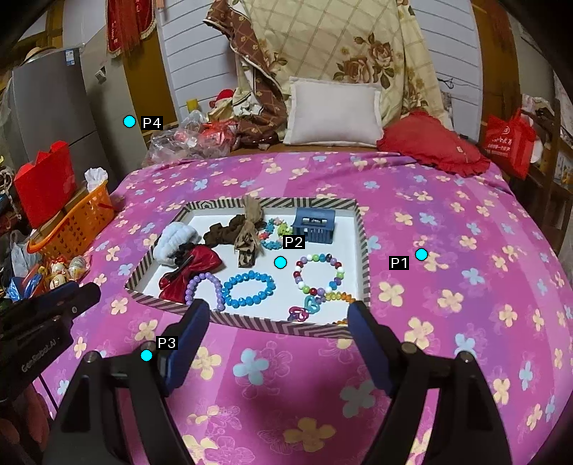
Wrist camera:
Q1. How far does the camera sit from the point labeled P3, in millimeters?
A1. roughly 64 mm

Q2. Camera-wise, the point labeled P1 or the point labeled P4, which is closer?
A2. the point labeled P1

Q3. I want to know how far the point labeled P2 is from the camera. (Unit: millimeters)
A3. roughly 311 mm

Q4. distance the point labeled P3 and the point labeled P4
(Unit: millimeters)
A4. roughly 1679 mm

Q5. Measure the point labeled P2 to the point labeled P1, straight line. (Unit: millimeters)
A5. roughly 217 mm

